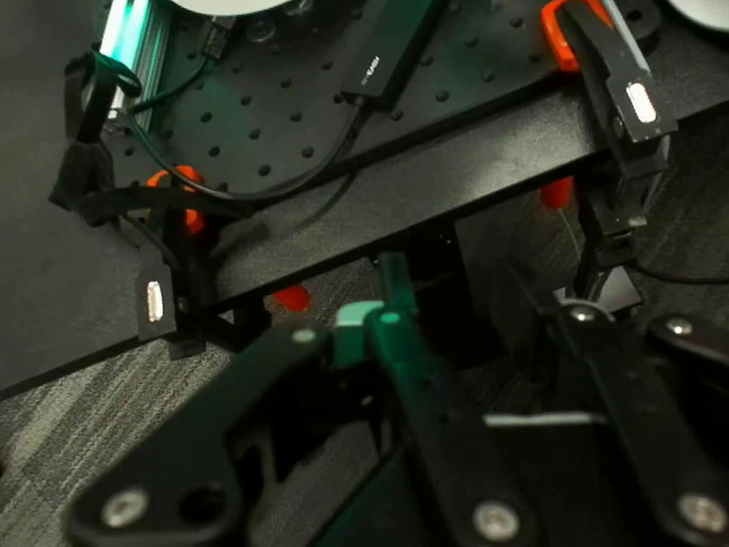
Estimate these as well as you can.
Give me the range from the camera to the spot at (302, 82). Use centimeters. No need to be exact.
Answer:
~38 cm
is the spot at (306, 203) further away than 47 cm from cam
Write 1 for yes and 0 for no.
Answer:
0
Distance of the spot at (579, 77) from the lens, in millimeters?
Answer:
~343 mm
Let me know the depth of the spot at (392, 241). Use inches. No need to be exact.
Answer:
~14 in
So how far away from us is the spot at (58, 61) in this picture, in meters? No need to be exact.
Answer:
~0.51 m
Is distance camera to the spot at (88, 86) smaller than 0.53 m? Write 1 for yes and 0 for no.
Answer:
1
